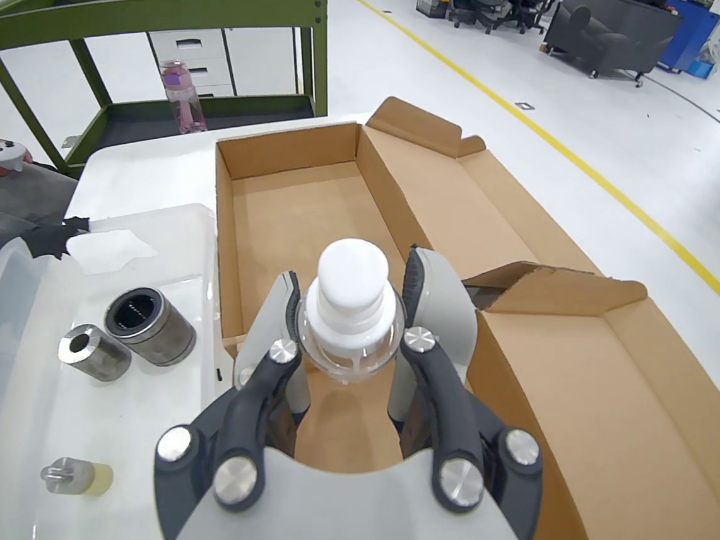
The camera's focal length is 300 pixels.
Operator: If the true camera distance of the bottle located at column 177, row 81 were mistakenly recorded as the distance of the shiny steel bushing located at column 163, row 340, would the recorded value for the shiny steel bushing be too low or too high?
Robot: too high
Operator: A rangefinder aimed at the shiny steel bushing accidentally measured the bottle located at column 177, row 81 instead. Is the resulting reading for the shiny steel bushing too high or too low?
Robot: too high
